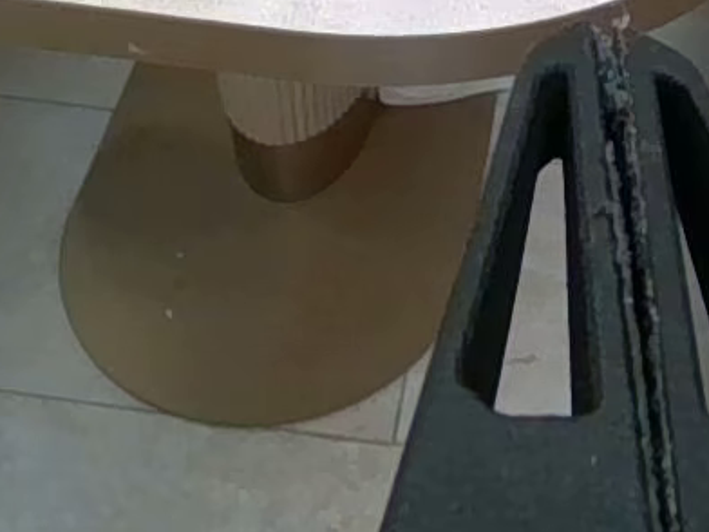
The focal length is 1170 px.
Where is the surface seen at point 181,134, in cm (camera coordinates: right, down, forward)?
(-17.3, -13.4, 119.2)

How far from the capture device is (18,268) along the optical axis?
1.150 meters

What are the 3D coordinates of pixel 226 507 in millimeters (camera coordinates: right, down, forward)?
(-102, 195, 1000)

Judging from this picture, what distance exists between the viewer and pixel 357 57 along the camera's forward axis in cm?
29.5

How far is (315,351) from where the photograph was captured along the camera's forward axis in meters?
1.048

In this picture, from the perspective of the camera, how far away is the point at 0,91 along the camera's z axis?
1274 millimetres

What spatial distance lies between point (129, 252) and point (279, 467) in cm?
25.9

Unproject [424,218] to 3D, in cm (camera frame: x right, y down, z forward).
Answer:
(6.6, -4.6, 111.1)

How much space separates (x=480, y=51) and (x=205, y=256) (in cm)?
83.7

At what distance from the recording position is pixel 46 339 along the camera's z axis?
110.5 centimetres

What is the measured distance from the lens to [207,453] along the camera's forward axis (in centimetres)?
102.6

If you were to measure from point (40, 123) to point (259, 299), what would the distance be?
13.43 inches

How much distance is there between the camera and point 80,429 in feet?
3.454

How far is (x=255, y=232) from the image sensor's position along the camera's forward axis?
1.119 meters

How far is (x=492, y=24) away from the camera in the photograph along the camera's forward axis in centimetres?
28.8
